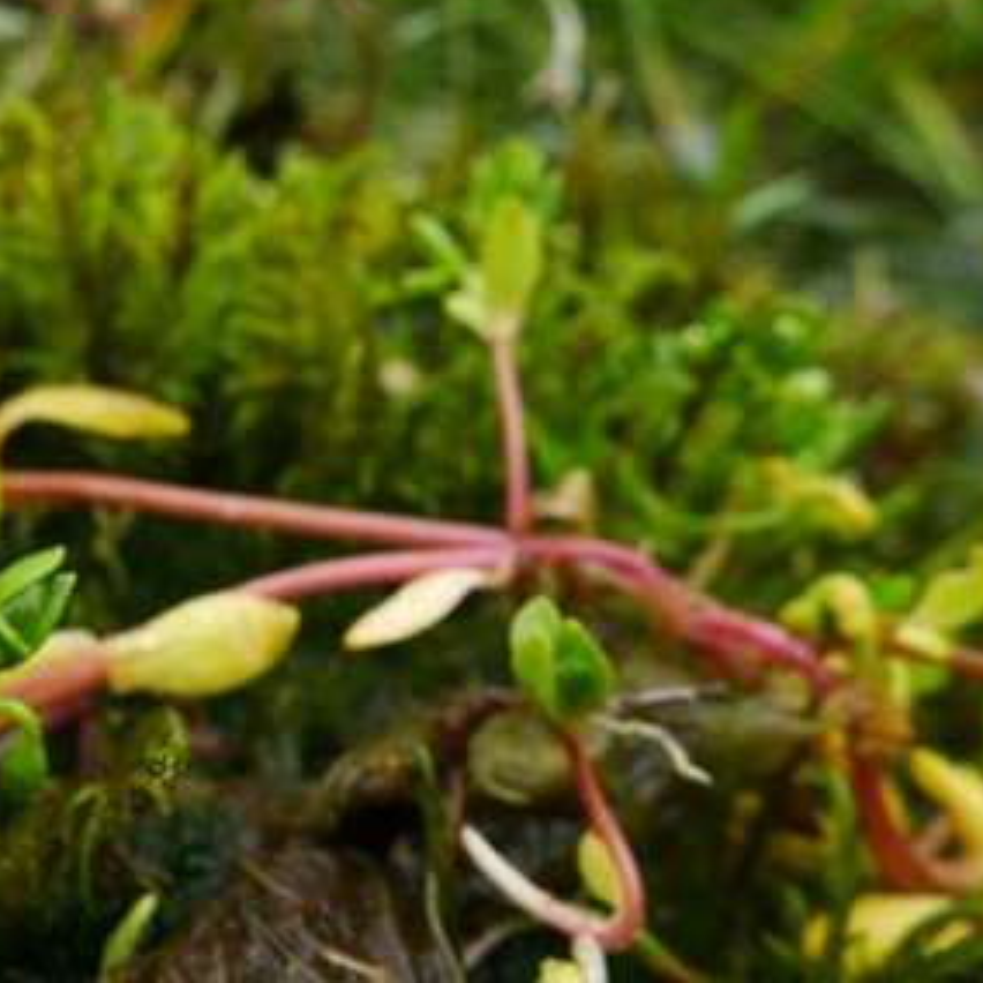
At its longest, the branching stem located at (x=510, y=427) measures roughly one centimetre.
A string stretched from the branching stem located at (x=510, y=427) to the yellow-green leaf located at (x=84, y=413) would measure two centimetres.
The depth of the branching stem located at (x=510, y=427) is fourteen centimetres.
